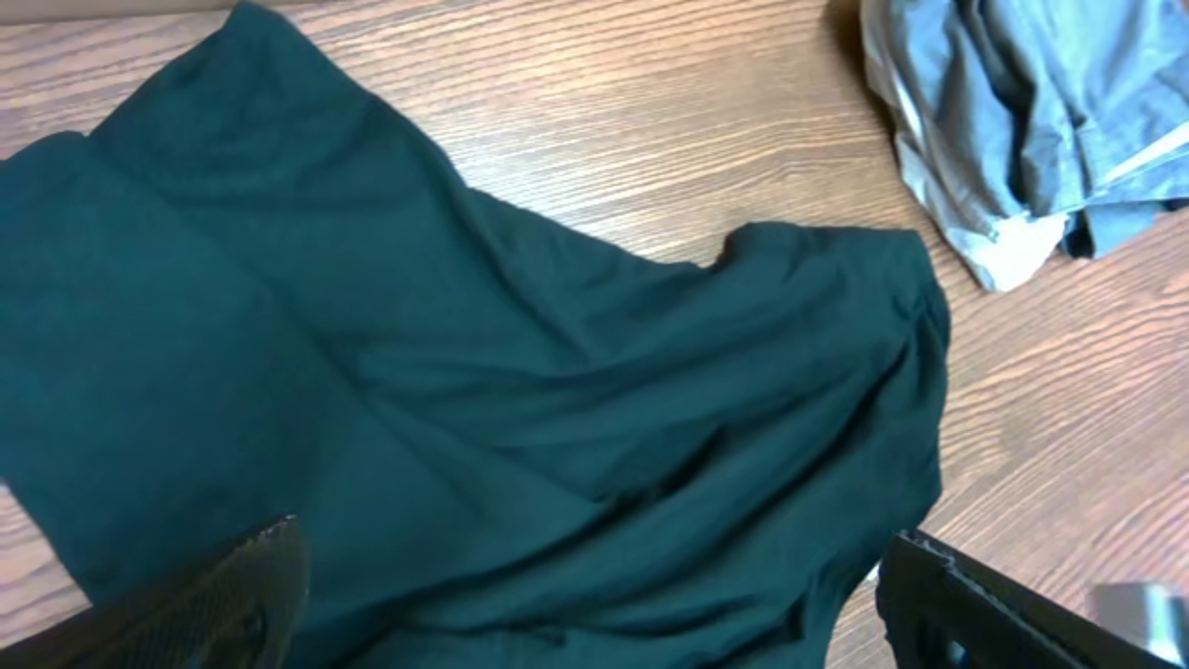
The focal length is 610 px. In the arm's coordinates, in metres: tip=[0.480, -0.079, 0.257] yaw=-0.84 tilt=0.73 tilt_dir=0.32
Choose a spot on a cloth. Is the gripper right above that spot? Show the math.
Cloth: pixel (587, 443)
Where the gripper would land: (437, 484)
Error right in the image ~ 0.087 m
Error up in the image ~ 0.024 m
Image right, in the arm's axes = (cos(yaw), sin(yaw)) = (cos(-0.84), sin(-0.84)) = (0.667, -0.745)
Image up, in the arm's axes = (-sin(yaw), cos(yaw)) = (0.745, 0.667)
Move = error right * image right + error up * image up = 0.087 * (0.667, -0.745) + 0.024 * (0.745, 0.667) = (0.076, -0.049) m
Target = tip + move = (0.480, -0.079) + (0.076, -0.049) = (0.556, -0.128) m
Length of the move = sqrt(0.076**2 + (-0.049)**2) = 0.090 m
Lined up (within 0.02 m)? 0.090 >= 0.02, so no
